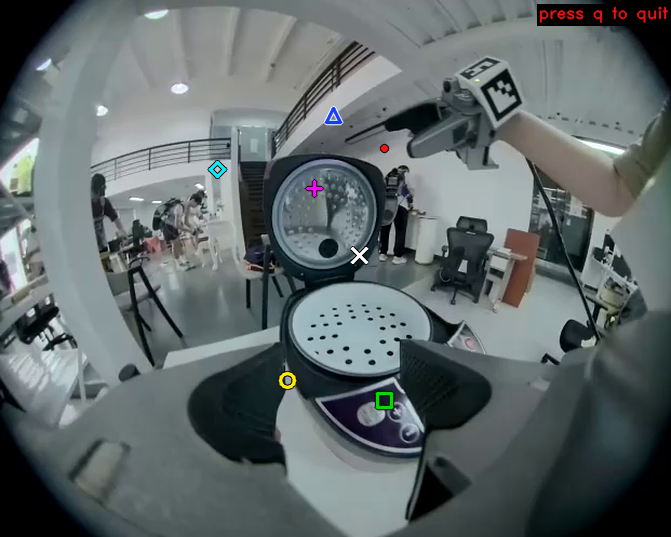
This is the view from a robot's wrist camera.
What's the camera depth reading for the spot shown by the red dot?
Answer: approx. 280.1cm
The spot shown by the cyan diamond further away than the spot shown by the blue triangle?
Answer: yes
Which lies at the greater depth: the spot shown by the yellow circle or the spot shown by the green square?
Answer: the spot shown by the yellow circle
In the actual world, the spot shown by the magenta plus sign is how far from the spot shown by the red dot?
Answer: approx. 356.1cm
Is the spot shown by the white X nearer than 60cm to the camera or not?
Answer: yes
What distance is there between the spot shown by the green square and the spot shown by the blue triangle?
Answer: approx. 315.4cm
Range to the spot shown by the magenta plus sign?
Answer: approx. 29.8cm
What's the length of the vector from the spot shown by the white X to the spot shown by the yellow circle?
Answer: approx. 34.9cm
